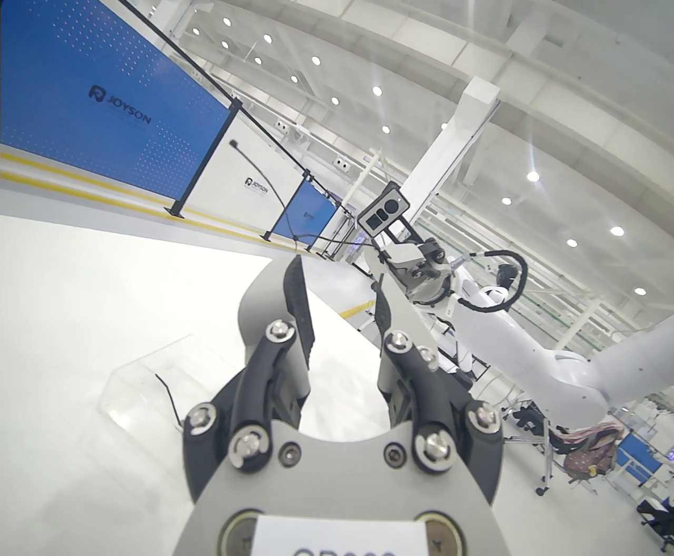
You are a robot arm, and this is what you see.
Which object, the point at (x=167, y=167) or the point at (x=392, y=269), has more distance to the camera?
the point at (x=167, y=167)
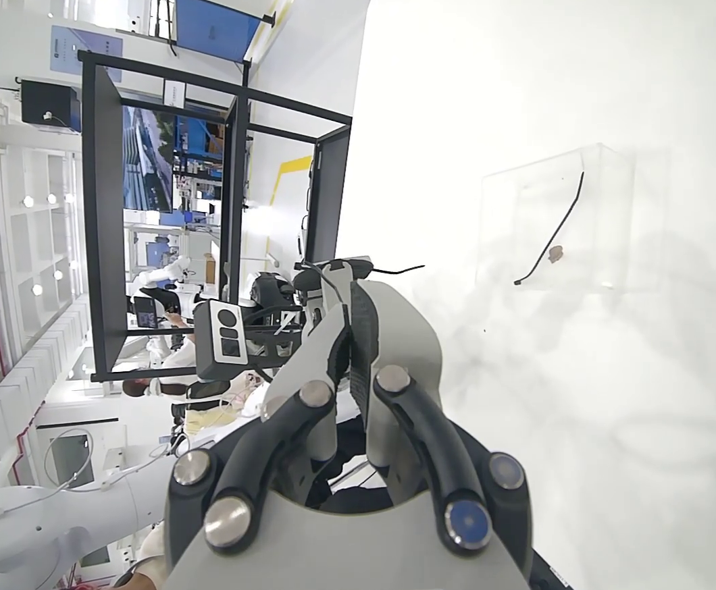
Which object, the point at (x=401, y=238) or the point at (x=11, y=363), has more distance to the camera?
the point at (x=11, y=363)
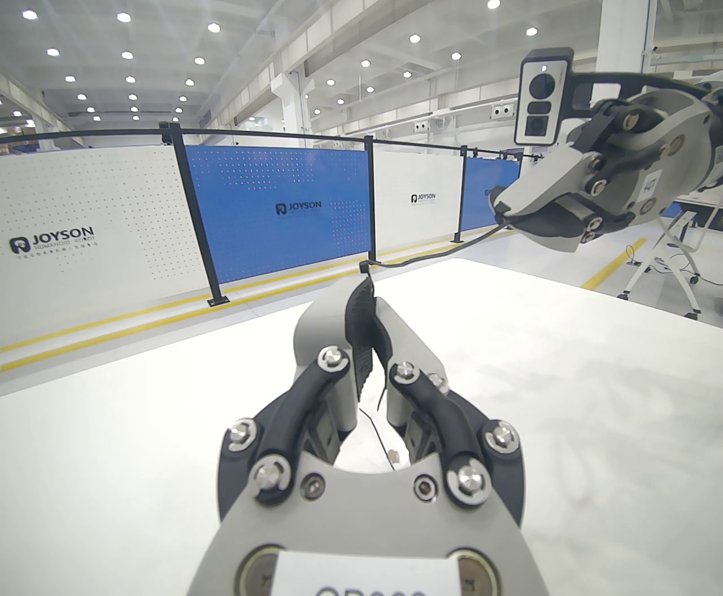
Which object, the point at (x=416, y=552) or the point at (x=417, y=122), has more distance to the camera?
the point at (x=417, y=122)
